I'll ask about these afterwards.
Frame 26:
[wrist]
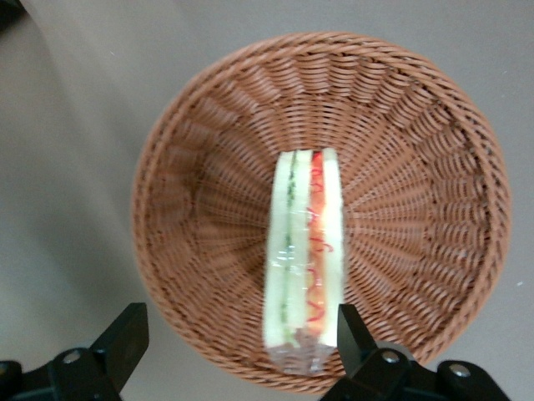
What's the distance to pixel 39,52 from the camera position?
about 28.8cm
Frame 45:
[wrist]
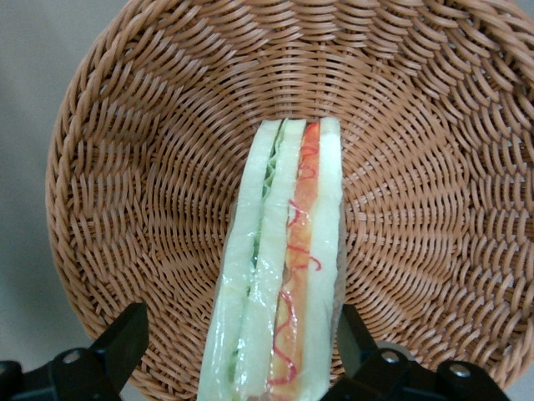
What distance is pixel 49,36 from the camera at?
about 21.7cm
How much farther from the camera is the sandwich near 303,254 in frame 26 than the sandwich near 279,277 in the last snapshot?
7.8cm
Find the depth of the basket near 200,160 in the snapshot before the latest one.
about 28.5cm
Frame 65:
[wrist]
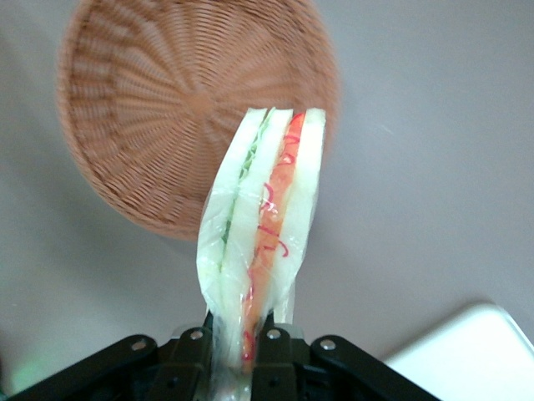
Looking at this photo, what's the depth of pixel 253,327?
about 12.0cm
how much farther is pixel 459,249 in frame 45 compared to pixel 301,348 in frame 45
about 8.3cm
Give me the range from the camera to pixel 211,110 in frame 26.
about 25.4cm
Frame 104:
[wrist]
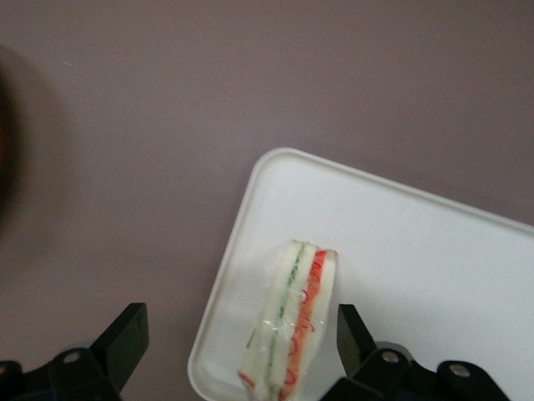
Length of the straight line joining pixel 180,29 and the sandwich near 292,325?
about 31.7cm
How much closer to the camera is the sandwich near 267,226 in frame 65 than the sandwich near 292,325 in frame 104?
13.4cm
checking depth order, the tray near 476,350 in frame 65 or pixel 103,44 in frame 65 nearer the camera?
pixel 103,44 in frame 65
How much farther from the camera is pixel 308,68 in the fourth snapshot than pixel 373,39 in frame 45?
14.8cm
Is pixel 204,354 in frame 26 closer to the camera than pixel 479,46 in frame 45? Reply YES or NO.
NO
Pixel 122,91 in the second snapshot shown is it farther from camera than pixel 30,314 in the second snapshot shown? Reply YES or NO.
NO
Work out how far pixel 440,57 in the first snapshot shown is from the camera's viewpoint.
about 26.8cm
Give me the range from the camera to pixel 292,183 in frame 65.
about 14.1cm
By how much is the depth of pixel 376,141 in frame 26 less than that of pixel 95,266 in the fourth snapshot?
7.0cm
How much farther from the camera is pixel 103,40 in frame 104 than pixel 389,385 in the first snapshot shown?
26.1cm
